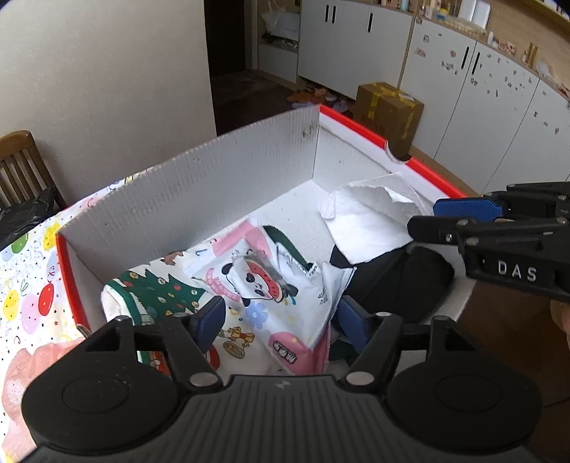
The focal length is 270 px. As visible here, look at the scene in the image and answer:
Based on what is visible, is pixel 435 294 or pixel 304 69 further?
pixel 304 69

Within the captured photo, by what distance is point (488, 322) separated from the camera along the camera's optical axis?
951mm

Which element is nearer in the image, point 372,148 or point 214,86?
point 372,148

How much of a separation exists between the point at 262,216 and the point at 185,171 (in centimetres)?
11.3

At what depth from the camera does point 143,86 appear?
78.8cm

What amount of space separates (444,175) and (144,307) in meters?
1.879

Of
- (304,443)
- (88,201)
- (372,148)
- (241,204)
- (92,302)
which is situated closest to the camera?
(304,443)

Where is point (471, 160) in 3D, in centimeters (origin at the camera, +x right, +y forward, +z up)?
(117.6, 130.0, 47.8)

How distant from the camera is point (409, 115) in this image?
1.348 metres

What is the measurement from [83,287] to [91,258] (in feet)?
0.146

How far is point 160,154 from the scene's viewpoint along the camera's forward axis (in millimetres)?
1051

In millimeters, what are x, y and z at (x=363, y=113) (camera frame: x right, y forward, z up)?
(521, 1517, 792)

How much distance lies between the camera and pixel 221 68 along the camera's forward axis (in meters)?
2.373

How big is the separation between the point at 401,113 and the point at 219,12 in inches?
81.36

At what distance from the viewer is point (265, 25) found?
2.086 meters

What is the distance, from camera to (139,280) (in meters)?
0.163

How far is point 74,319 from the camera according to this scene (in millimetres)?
112

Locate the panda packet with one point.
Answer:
[285,303]
